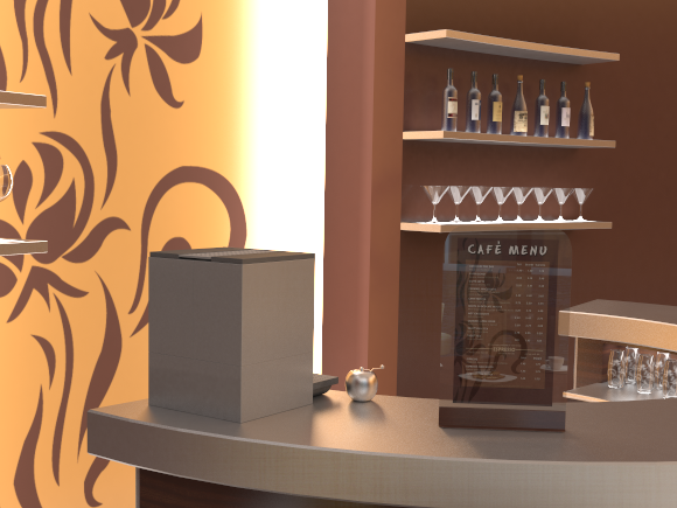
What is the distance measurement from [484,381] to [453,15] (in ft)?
10.6

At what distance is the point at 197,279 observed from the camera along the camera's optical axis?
217 centimetres

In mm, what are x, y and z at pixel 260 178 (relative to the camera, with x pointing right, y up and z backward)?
(-391, 381, -5214)

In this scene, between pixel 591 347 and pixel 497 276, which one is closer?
pixel 497 276

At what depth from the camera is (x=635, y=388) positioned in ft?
13.2

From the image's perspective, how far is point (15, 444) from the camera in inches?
165

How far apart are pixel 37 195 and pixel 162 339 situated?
2.18m

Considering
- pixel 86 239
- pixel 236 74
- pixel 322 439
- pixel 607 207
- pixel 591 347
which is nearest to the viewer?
pixel 322 439

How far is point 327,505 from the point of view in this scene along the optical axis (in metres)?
2.00

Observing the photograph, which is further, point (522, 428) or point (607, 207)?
point (607, 207)

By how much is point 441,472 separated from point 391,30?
3311 mm

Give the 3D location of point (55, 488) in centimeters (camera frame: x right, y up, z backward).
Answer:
(-120, -99, -435)

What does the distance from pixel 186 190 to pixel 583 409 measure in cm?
288

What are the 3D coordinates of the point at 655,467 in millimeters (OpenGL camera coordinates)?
(578, -390, -1887)

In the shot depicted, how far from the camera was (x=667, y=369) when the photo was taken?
3780 millimetres

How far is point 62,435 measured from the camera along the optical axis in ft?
14.3

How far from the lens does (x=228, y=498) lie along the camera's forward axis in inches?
81.9

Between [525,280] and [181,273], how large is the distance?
2.36ft

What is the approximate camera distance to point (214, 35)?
16.1 ft

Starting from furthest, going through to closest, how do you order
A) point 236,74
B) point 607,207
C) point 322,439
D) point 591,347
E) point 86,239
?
point 607,207 → point 236,74 → point 86,239 → point 591,347 → point 322,439

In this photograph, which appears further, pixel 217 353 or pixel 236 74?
pixel 236 74

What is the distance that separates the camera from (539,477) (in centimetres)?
188

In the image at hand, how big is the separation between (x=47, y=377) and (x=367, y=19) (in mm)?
2810
